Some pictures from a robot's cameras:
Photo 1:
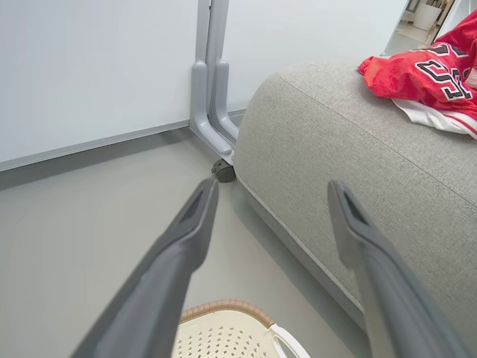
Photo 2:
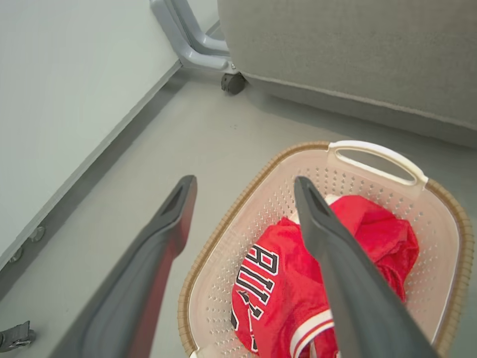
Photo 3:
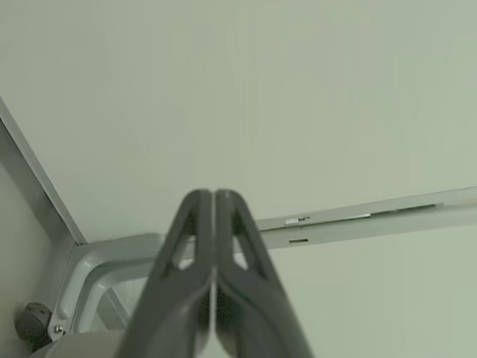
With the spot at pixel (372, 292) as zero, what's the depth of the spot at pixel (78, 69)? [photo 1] About 45.5 cm further away.
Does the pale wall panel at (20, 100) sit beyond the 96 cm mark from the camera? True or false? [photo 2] false
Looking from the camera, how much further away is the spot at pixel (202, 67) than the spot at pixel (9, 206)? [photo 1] Approximately 10.4 cm.
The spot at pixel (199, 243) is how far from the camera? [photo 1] I'd estimate 8.3 cm.
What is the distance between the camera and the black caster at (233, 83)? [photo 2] It's about 62.6 cm away.
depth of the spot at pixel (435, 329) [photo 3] Roughly 107.9 cm from the viewpoint.
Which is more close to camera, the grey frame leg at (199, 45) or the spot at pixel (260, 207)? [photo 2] Going with the spot at pixel (260, 207).
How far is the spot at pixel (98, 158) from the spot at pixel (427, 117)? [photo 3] The distance is about 51.5 cm.
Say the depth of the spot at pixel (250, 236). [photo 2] Roughly 33.7 cm from the viewpoint.
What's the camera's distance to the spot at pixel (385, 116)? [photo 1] Depth: 34.4 cm.
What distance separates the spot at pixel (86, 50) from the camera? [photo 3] That's 69.3 cm.
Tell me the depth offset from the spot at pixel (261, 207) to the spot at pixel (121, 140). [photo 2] The spot at pixel (121, 140) is 36.3 cm farther back.
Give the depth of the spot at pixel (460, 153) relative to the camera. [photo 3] Roughly 80.7 cm from the viewpoint.
